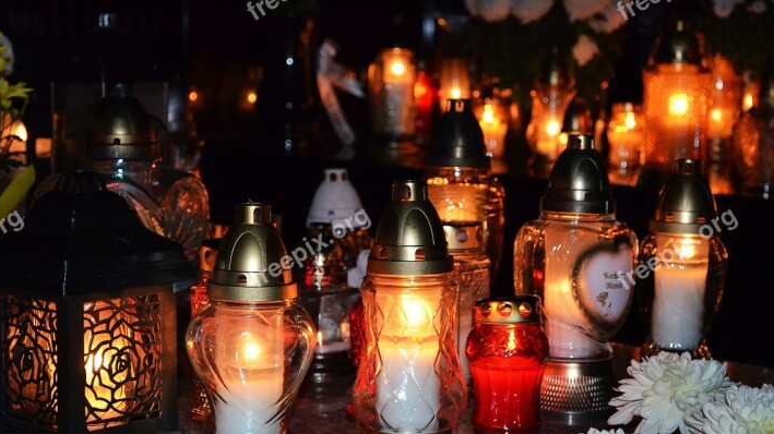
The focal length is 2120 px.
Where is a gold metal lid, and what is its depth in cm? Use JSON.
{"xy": [251, 260], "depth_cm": 175.4}
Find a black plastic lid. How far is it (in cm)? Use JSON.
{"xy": [81, 246], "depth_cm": 178.2}
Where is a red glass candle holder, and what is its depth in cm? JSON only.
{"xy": [507, 365], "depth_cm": 192.7}
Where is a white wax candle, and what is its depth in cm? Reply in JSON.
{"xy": [249, 378], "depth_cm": 178.6}
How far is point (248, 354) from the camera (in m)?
1.782
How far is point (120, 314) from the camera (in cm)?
180.7
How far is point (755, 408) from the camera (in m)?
1.612
